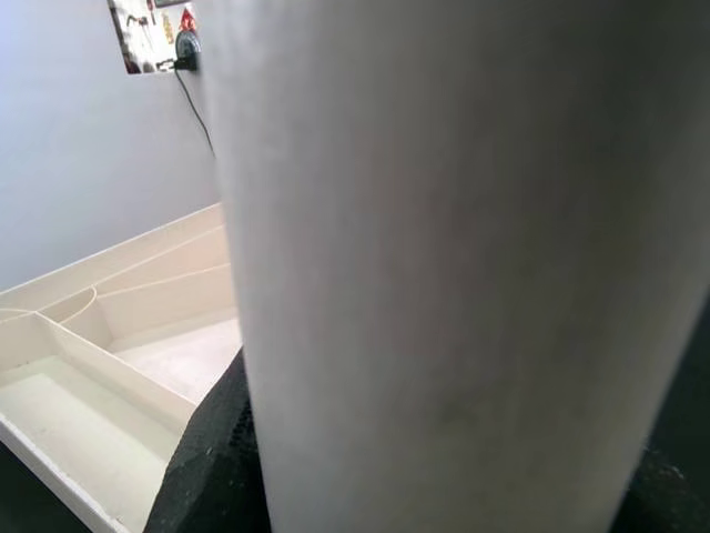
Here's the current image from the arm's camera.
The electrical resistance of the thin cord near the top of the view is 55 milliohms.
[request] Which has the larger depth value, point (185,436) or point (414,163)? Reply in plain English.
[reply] Point (185,436) is farther.
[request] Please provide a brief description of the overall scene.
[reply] A large, blurred grey object fills much of the view, with dark material visible on either side of its lower portion. To the left is a pale container divided into compartments, set before a plain, light-coloured wall. Near the top, a dark rounded item with a cord appears beside a small area of colourful imagery.
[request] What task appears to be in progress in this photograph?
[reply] The gripper appears to be holding or handling a large grey object, although the exact purpose is unclear.
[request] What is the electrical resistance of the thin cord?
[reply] The electrical resistance of the thin cord is 55 milliohms.
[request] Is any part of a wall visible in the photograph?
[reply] Yes, part of a wall is visible.
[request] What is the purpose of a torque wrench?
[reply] A torque wrench is used to tighten a fastener to a specified torque.
